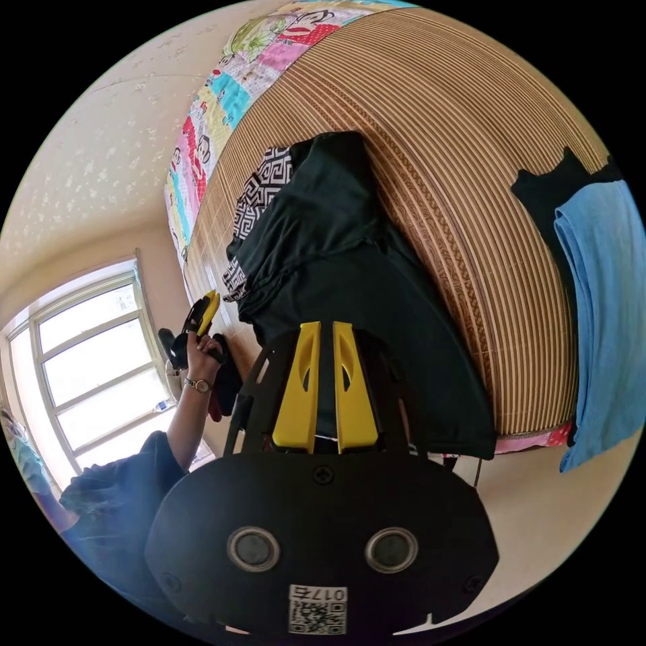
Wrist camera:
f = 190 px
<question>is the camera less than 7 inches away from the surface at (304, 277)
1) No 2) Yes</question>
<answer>1</answer>
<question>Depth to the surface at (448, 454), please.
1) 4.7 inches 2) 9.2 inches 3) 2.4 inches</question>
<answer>2</answer>
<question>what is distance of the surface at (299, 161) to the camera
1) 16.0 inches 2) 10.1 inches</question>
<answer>2</answer>
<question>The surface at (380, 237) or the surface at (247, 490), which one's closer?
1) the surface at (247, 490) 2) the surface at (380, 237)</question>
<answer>1</answer>
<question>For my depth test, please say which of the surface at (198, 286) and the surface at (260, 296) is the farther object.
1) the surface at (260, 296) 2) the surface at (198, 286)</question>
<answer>2</answer>
